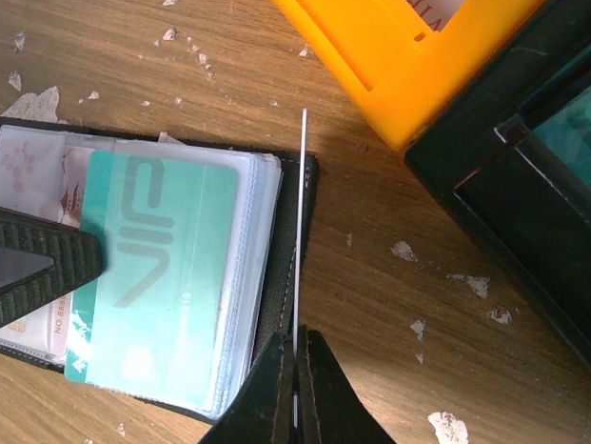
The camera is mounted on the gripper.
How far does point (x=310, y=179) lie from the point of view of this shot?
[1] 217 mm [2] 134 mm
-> [2]
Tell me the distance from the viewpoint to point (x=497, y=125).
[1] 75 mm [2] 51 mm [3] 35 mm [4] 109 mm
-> [1]
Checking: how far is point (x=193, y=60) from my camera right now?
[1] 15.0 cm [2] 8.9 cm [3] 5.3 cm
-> [1]
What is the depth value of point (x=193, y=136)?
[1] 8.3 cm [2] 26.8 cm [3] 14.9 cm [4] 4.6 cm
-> [3]
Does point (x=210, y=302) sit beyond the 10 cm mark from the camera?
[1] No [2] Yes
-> [2]
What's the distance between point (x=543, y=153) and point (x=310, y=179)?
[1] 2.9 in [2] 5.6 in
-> [1]
